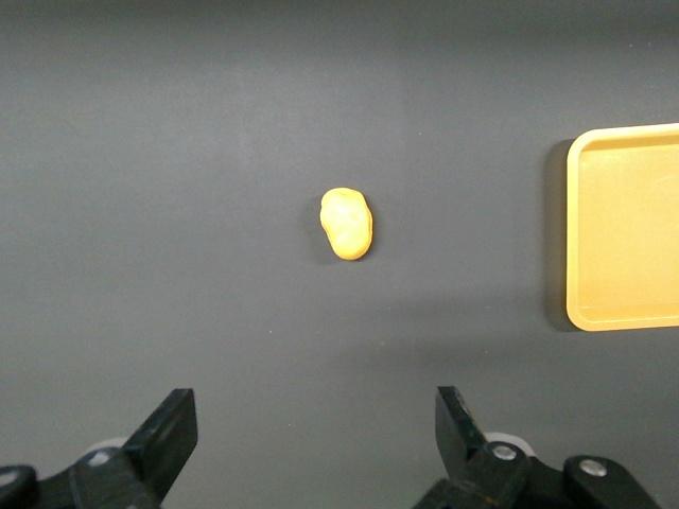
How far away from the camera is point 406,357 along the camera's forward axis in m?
0.580

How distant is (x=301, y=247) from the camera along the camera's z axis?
1.847ft

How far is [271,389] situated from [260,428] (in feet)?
0.208

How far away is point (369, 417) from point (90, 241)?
464mm

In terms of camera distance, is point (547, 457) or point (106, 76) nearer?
point (106, 76)

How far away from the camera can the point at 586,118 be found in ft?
1.751

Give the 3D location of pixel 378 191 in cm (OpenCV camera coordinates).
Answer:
(4.7, -9.1, 55.2)

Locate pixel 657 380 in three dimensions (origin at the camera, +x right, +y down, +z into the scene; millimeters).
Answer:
(446, 172, 579)

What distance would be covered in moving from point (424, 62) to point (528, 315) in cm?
36.9

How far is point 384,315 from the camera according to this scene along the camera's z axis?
1.880 feet

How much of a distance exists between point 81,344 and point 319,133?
45.2 cm

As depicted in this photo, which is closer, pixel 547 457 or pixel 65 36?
pixel 65 36

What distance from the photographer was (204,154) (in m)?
0.547

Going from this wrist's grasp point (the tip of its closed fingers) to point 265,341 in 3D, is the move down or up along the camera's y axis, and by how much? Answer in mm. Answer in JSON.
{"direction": "down", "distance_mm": 55}

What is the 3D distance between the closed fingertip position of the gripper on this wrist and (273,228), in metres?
0.418

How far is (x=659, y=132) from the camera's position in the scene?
1.674 ft

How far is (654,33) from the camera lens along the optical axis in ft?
1.704

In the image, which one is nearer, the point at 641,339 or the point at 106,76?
the point at 106,76

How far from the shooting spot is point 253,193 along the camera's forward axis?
0.554 m

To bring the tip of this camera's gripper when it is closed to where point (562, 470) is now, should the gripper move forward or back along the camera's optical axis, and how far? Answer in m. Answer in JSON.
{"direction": "back", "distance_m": 0.060}

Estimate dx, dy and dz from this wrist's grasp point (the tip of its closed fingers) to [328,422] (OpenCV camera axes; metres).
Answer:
(-0.011, 0.175, 0.430)

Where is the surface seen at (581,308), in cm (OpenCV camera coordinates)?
(32.8, 6.7, 56.0)

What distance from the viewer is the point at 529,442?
59.3cm

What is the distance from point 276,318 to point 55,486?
47.4 centimetres

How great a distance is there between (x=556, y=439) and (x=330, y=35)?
0.643 metres
